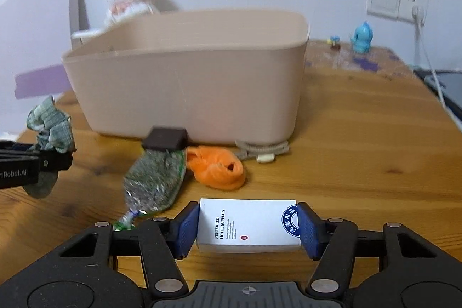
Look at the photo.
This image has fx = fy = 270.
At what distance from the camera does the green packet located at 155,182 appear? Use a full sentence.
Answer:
The depth of the green packet located at 155,182 is 9.0 inches.
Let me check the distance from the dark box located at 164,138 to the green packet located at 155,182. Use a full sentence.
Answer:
A straight line from the dark box located at 164,138 to the green packet located at 155,182 would be 2.2 inches long.
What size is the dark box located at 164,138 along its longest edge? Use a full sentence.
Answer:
Taking its longest dimension, the dark box located at 164,138 measures about 1.9 inches.
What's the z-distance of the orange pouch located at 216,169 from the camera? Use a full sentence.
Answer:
The orange pouch located at 216,169 appears at a camera distance of 9.2 inches.
